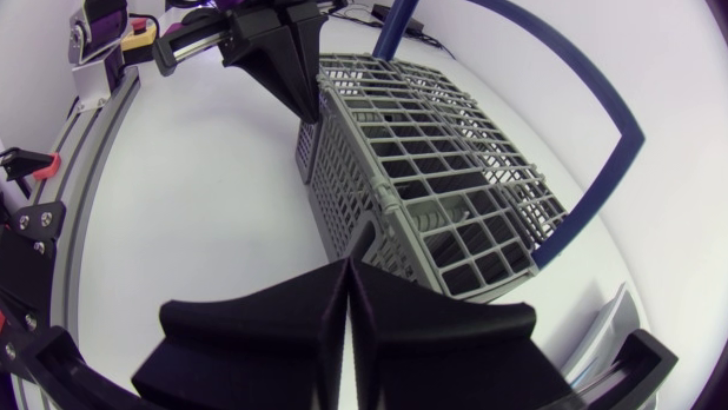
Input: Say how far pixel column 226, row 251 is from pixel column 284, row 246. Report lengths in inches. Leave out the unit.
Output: 2.0
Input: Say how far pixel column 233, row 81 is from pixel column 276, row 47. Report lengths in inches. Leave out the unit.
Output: 10.9
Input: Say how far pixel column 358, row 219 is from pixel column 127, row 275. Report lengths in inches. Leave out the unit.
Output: 7.7
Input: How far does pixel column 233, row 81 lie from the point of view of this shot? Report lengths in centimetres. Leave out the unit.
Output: 35.0
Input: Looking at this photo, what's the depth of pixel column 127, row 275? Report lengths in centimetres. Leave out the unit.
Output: 14.9
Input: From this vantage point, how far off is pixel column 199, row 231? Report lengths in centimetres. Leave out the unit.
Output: 19.8
